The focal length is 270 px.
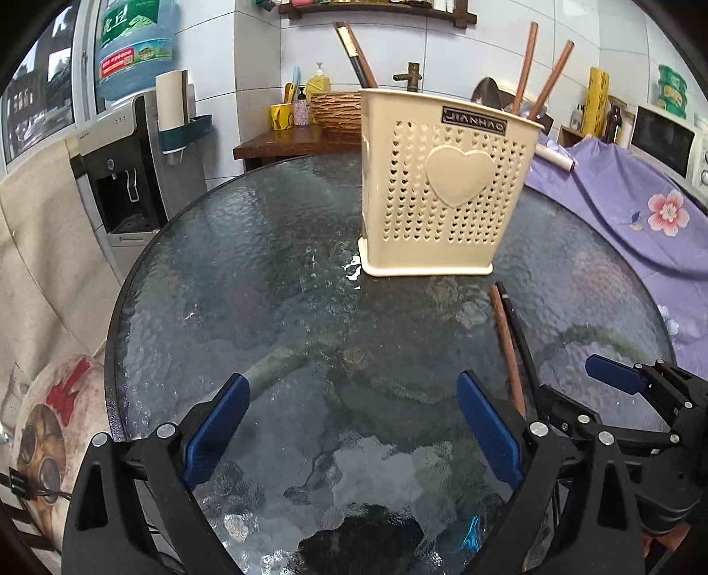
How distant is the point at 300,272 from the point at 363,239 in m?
0.07

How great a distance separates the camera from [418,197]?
190mm

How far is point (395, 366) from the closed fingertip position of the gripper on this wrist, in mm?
55

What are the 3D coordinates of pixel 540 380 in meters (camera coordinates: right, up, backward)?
(0.142, -0.063, -0.163)

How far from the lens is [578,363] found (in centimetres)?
17.1

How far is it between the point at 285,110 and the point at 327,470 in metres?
1.09

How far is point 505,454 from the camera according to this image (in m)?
0.06

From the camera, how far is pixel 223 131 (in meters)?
0.68

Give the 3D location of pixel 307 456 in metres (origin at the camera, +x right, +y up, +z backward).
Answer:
(-0.026, -0.088, -0.131)

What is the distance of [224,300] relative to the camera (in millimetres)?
217

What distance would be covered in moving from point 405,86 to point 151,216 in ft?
3.43

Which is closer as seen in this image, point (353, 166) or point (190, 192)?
point (353, 166)

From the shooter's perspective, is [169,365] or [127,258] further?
[127,258]

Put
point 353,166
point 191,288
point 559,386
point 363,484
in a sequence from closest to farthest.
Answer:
point 363,484 < point 559,386 < point 191,288 < point 353,166

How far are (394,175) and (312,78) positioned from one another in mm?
1020

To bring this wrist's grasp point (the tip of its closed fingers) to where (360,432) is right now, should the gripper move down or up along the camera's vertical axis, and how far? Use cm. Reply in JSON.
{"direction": "down", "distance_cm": 4.3}

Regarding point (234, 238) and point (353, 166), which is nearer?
point (234, 238)

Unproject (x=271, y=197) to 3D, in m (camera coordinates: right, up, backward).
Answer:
(-0.123, 0.151, -0.375)

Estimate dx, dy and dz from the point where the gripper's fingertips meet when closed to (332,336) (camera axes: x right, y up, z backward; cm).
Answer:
(-1.5, 0.7, -6.3)

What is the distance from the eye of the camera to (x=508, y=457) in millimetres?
62

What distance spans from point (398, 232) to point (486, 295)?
3.96 inches

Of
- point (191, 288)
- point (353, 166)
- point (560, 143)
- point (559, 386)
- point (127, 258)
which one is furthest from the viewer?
point (560, 143)

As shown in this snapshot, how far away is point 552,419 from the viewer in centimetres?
11.9

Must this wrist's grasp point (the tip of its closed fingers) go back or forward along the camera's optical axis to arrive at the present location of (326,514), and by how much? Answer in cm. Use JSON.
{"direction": "back", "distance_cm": 2.4}

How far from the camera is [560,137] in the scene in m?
0.83

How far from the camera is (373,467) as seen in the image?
0.13 m

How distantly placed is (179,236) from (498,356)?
0.38 metres
